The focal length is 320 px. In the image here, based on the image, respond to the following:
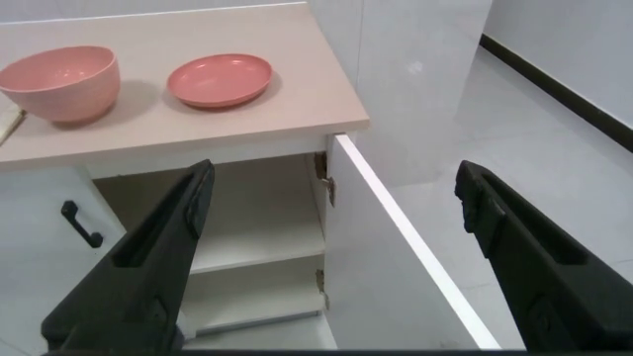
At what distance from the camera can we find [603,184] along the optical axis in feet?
4.427

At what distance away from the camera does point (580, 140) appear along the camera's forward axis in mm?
1520

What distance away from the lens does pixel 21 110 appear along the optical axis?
479 mm

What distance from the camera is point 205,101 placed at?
1.523 ft

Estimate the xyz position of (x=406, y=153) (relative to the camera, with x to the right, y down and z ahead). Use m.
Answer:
(0.390, -0.102, 1.388)

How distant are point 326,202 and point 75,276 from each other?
494mm

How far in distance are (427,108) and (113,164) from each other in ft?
3.585

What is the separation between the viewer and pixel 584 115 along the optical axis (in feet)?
5.217

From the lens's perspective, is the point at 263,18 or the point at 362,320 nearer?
the point at 362,320

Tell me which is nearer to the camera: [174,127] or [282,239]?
[174,127]

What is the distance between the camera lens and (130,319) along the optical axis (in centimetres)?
6.4

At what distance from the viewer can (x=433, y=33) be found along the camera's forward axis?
40.11 inches

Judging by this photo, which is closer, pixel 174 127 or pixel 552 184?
pixel 174 127

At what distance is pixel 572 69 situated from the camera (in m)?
1.579

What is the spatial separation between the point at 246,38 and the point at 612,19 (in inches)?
63.31

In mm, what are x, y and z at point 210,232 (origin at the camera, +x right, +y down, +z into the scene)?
(-244, 129, 753)

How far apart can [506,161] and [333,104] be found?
127.1 cm
